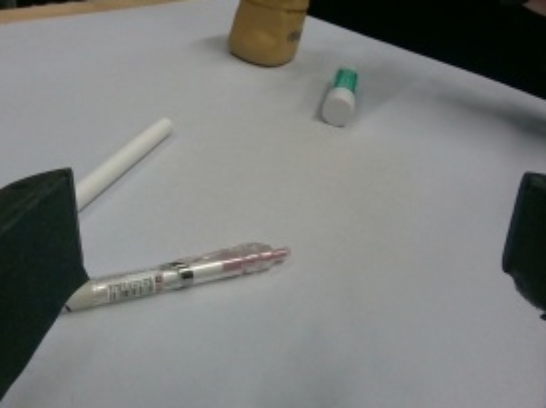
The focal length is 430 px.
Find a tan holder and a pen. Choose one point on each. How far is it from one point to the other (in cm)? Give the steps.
Tan holder: pixel (268, 26), depth ~ 43.4 cm
Pen: pixel (246, 259), depth ~ 21.4 cm
Difference in the image plane ~ 18.9 cm
Depth difference = 43.4 - 21.4 = 22.0 cm
Distance = sqrt(difference in the image plane**2 + depth difference**2) = sqrt(18.9**2 + 22.0**2) = 29.0 cm
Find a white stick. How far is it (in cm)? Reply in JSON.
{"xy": [90, 186], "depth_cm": 23.4}
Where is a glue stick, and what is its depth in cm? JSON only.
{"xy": [339, 100], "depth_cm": 35.9}
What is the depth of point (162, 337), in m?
0.178
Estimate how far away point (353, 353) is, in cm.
18.8
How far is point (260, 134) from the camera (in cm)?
33.5
